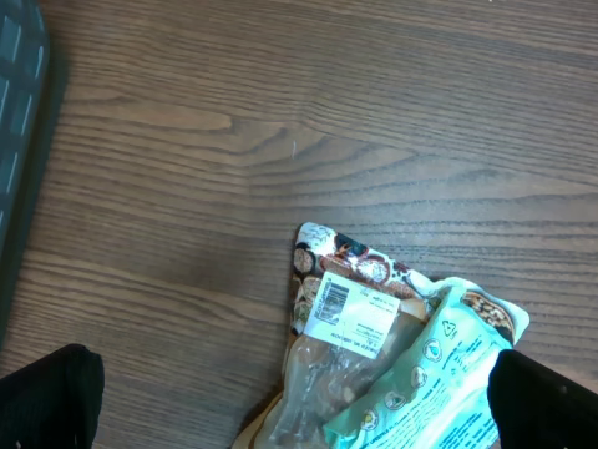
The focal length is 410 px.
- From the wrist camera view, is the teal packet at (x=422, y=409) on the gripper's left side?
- no
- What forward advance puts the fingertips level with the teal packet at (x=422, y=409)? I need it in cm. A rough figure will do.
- roughly 8 cm
